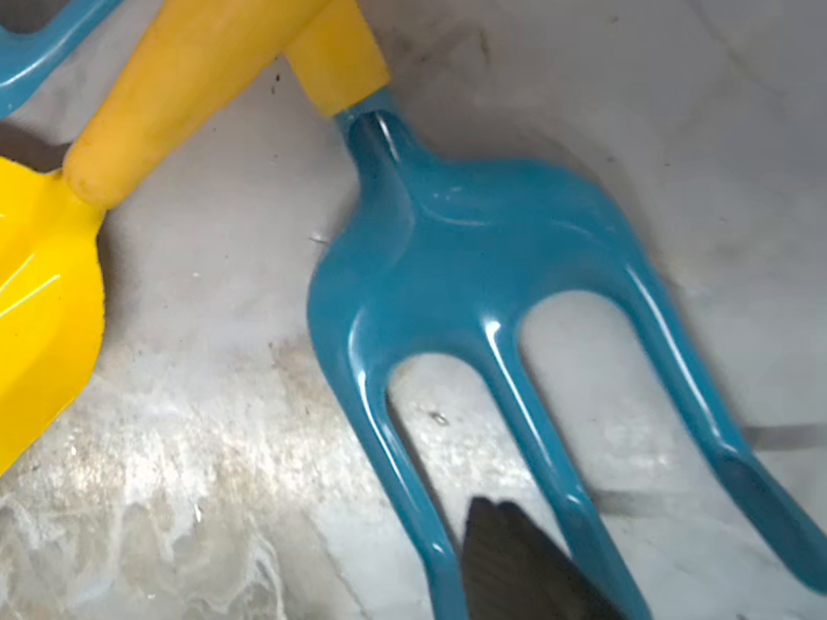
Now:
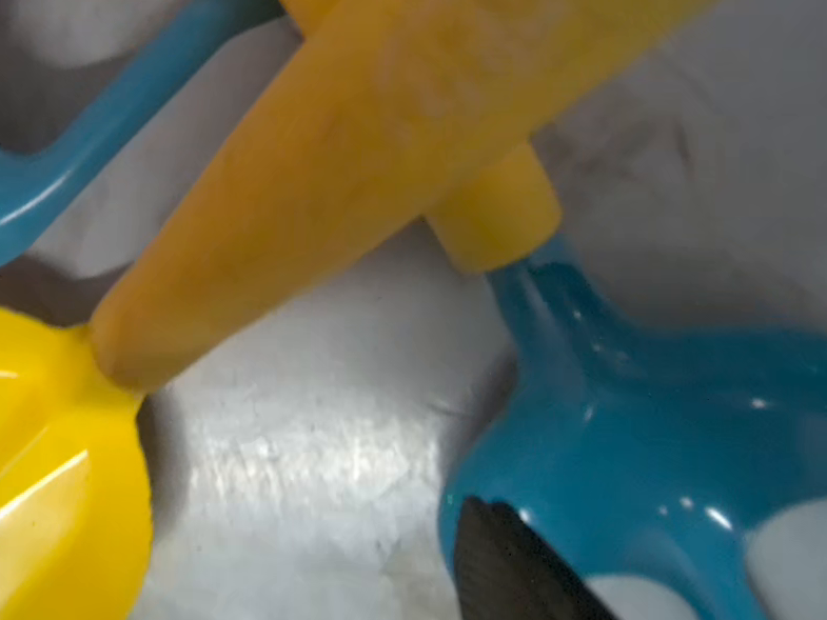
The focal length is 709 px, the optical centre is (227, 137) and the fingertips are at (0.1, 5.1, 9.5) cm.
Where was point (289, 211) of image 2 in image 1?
[194, 42]
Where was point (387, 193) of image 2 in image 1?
[247, 25]
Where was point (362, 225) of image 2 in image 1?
[238, 54]
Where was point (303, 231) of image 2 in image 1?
[202, 58]
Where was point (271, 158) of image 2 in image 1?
[184, 8]
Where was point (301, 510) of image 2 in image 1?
[216, 319]
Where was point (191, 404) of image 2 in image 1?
[137, 239]
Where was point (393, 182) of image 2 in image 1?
[249, 16]
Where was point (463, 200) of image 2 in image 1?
[318, 60]
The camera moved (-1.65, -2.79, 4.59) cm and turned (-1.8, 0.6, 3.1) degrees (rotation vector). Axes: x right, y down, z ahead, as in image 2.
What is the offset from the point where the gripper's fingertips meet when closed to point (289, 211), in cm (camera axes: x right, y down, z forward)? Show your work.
Same point in image 1: (194, 42)
Lens distortion: small
Without the rotation = (194, 42) rotated by (1.8, -0.6, -3.1) degrees = (181, 21)
Disparity in y = 21 - 211 = -190 px
Pixels from centre = 21 - 137 = -116 px
Depth = (focal length × move down - pixels from centre × move ahead) / disparity = (709 × (-2.79) - (-116) × 4.59) / (-190) = (-1978.11 - (-532.44)) / (-190) = -1445.67 / (-190) = 7.6 cm
Right of the camera = (x - centre x) × depth / focal length = (289 - 227) × 7.6 / 709 = 0.7 cm
Down from the camera = (y - centre y) × depth / focal length = (211 - 137) × 7.6 / 709 = 0.8 cm
Offset = (right, down, depth) - fingertips = (0.7, 0.8, 7.6) - (0.1, 5.1, 9.5) = (0.6, -4.3, -1.9) cm
Is that point where the fingertips would close? no
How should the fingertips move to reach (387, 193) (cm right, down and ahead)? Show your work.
Same point in image 1: (247, 25)
Lens distortion: small, but non-square pixels can throw off triangulation
Depth ≈ 7.8 cm
Right of the camera = (x - centre x) × depth / focal length = (387 - 227) × 7.8 / 709 = 1.8 cm
Down from the camera = (y - centre y) × depth / focal length = (193 - 137) × 7.8 / 709 = 0.6 cm
Offset = (right, down, depth) - fingertips = (1.8, 0.6, 7.8) - (0.1, 5.1, 9.5) = (1.7, -4.5, -1.7) cm
Is that point where the fingertips would close? no
